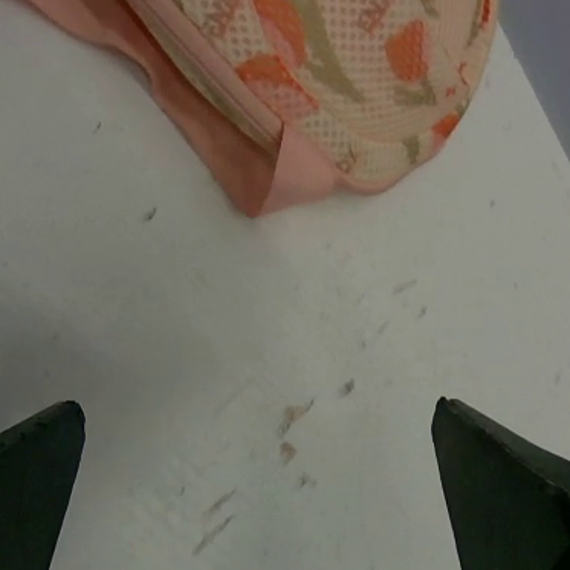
> If the robot was trying to centre the pink strap near <80, 5>, did its aim overshoot to the right?
Yes
> If you cut the photo in half but wanted to keep the pink strap near <80, 5>, which half would you keep, right or left?
Left
